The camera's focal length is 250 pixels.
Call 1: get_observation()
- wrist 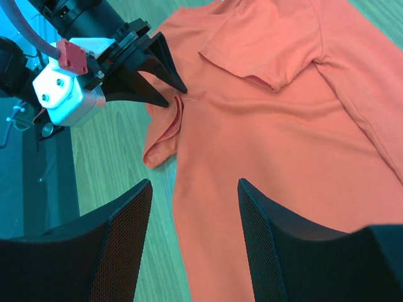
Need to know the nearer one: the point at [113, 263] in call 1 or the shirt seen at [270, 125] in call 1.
point at [113, 263] in call 1
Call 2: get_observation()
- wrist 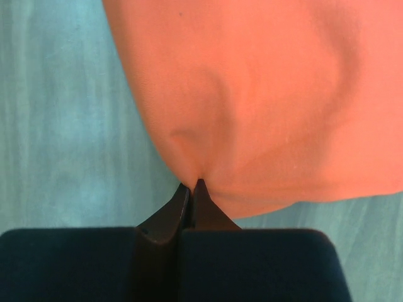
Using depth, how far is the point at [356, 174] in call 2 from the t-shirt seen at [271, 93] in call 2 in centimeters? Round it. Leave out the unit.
8
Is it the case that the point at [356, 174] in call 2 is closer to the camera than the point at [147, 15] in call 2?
nope
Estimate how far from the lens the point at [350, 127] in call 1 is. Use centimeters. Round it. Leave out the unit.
30
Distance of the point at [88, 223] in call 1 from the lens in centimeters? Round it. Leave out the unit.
8
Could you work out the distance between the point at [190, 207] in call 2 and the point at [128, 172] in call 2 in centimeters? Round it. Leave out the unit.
6
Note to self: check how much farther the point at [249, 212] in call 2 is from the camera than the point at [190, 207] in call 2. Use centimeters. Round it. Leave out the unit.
5
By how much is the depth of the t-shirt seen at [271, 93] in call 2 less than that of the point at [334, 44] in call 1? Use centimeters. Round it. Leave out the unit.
19
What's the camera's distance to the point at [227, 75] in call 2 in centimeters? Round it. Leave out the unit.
13
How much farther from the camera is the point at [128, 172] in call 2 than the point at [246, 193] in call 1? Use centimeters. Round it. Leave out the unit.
3
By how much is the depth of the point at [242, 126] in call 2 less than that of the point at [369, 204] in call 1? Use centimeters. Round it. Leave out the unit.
13
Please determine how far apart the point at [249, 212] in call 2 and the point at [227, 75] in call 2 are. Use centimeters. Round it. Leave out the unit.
8
